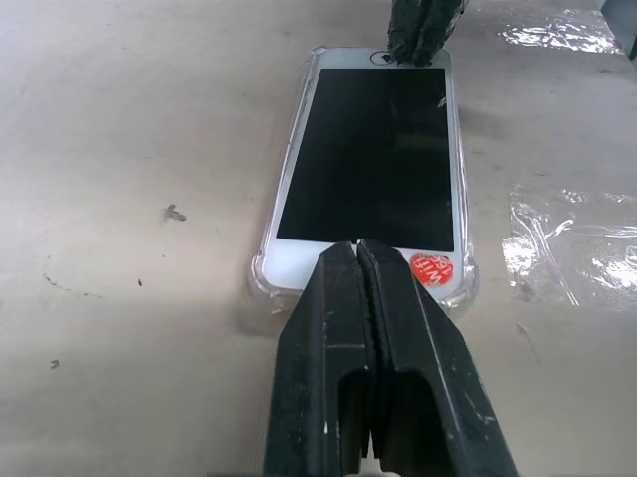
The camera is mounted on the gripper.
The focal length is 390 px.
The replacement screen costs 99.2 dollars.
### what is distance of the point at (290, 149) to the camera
Roughly 0.136 meters

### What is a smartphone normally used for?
Calls, messages and apps

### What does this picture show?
A smartphone in clear plastic lies face up on a pale, marked surface, with dark gripper fingers in front of it and more clear plastic to the right.

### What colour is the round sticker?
The round sticker is red.

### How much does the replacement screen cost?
99.2 dollars

